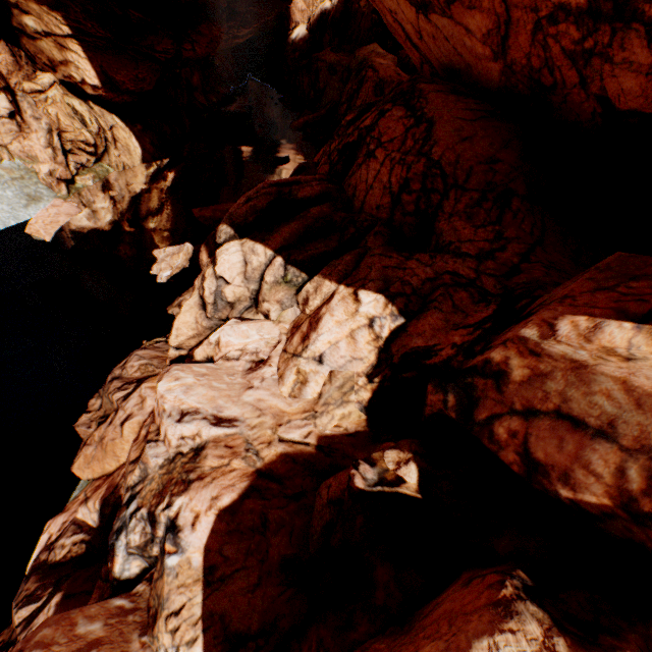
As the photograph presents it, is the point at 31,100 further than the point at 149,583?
Yes

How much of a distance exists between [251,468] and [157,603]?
192 centimetres

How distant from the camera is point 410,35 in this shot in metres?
11.7

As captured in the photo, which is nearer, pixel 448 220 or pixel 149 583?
pixel 149 583

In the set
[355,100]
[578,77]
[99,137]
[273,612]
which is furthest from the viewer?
[355,100]

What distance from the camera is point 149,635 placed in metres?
4.09

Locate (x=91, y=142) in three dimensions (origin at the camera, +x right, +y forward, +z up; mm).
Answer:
(-15003, 20828, 11748)

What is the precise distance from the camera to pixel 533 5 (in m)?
5.77

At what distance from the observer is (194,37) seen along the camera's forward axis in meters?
21.2

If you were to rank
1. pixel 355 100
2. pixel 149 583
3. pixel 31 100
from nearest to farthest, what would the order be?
pixel 149 583 < pixel 31 100 < pixel 355 100

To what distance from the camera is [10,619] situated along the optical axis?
7.26 m

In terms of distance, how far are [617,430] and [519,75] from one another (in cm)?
815

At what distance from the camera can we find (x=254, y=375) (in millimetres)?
7535

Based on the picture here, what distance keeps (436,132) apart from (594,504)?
8.32m

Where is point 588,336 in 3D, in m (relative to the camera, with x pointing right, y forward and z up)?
(3.06, 3.80, -0.12)

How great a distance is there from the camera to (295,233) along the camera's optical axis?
352 inches

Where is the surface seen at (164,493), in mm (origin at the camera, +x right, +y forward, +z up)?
(-2488, 5023, -2582)

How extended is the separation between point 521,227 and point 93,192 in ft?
79.6

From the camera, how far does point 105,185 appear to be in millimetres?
21438

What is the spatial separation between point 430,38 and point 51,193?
2162cm

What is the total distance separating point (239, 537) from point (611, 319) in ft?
17.6

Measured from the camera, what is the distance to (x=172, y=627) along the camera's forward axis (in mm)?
3842
